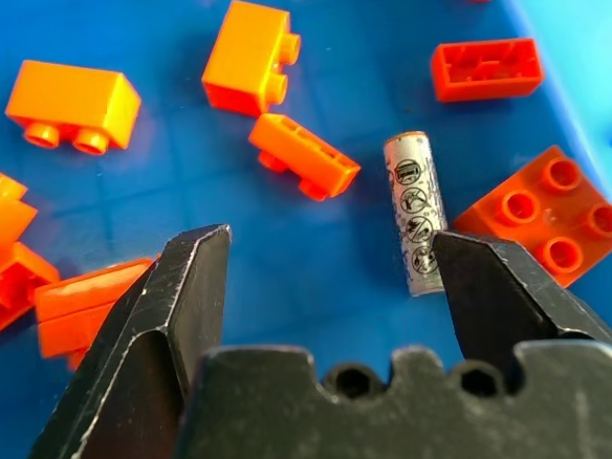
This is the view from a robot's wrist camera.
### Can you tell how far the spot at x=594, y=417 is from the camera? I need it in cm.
Estimated at 5.0 centimetres.

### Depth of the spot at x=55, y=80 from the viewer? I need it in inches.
It's 5.0 inches away.

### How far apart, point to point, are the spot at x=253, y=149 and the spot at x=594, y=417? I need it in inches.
About 4.5 inches, straight-line.

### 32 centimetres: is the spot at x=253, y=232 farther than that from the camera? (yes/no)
no

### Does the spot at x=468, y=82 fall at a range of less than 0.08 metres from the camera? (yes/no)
no

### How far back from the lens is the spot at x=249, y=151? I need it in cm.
The depth is 13.8 centimetres.

